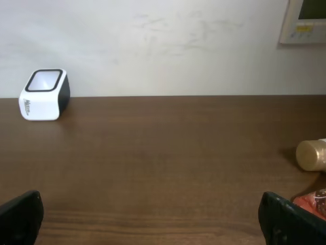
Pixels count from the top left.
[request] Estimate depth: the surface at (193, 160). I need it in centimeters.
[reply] 38.4cm
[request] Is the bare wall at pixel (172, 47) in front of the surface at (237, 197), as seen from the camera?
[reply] No
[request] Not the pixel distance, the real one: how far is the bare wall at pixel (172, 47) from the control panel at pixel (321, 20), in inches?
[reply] 14.3in
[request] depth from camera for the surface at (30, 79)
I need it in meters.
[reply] 0.509m
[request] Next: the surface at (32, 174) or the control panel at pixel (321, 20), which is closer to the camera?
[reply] The surface at (32, 174)
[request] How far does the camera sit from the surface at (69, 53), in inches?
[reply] 22.2in
